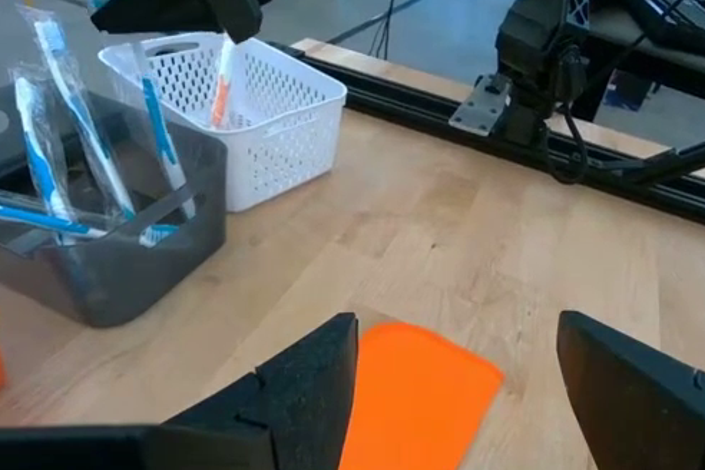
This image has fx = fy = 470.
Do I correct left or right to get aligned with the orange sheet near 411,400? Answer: left
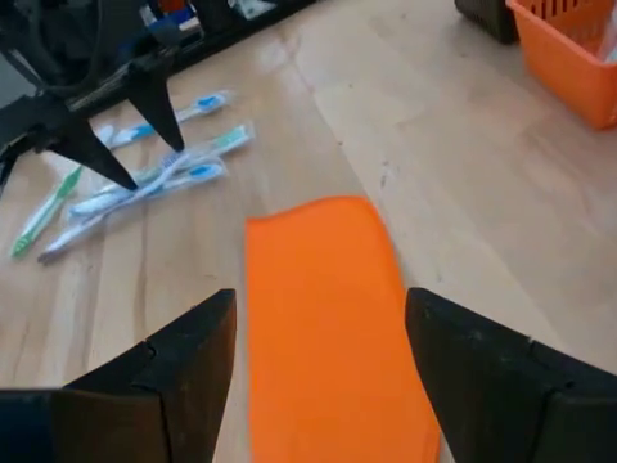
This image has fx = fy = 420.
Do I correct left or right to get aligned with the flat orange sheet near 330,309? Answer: right
